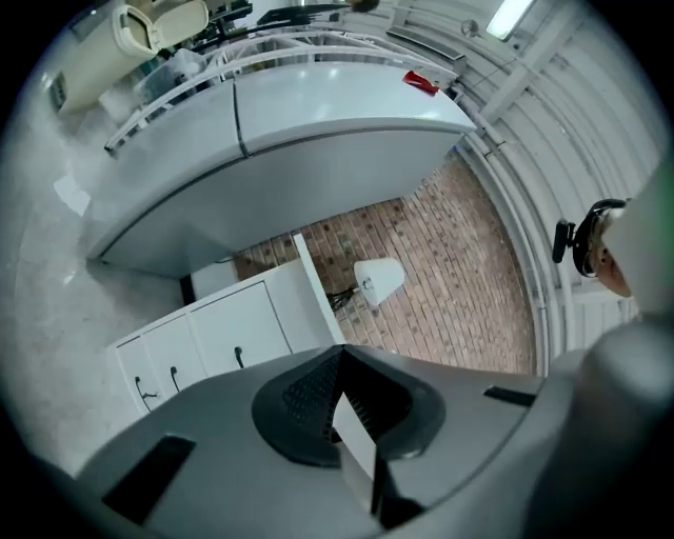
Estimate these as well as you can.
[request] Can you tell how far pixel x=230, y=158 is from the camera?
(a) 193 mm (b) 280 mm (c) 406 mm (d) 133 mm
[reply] b
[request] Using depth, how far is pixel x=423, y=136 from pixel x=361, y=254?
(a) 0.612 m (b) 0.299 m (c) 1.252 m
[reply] a
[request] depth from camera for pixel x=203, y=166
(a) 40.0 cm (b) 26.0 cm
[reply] b
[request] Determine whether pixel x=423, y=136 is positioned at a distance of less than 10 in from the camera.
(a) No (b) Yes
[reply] a
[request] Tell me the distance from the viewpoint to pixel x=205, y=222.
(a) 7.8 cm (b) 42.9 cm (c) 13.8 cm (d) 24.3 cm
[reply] b
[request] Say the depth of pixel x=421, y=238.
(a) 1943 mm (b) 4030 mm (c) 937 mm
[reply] c
